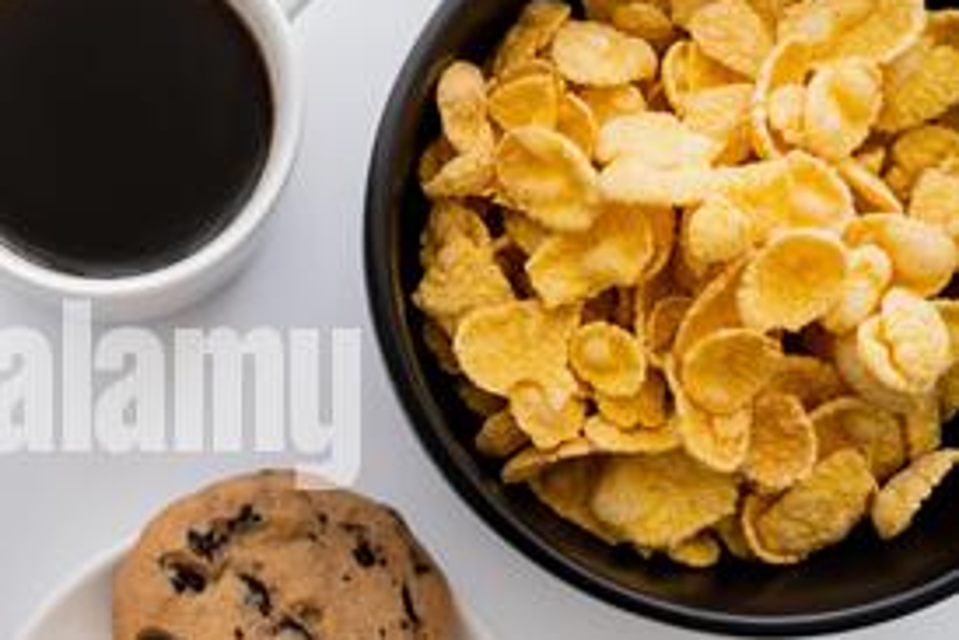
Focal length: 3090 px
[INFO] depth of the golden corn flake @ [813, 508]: 0.680 m
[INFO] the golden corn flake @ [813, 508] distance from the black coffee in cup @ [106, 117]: 0.180 m
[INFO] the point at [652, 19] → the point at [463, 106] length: 0.048 m
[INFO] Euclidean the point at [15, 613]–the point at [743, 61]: 0.221 m
